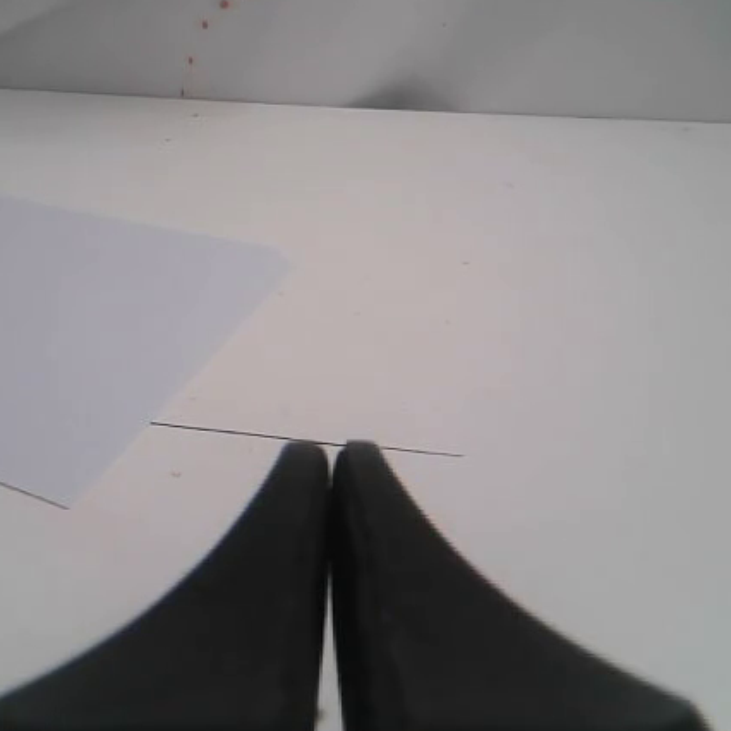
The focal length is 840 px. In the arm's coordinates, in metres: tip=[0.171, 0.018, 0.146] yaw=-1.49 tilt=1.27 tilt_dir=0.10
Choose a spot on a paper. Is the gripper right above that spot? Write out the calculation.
Paper: at (0, 335)
Where the gripper would land: below the picture
Offset right in the picture ≈ -0.172 m
Offset up in the picture ≈ 0.269 m
Picture right, in the arm's axes = (cos(yaw), sin(yaw)) = (cos(-1.49), sin(-1.49)) = (0.081, -0.997)
Picture up, in the arm's axes = (-sin(yaw), cos(yaw)) = (0.997, 0.081)
Move = offset right × picture right + offset up × picture up = -0.172 × (0.081, -0.997) + 0.269 × (0.997, 0.081) = (0.254, 0.193) m
Goal = tip + move = (0.171, 0.018) + (0.254, 0.193) = (0.425, 0.211) m
Distance to move = √(0.254² + 0.193²) = 0.319 m
Lined up (within 0.02 m)? 0.319 ≥ 0.02, so no
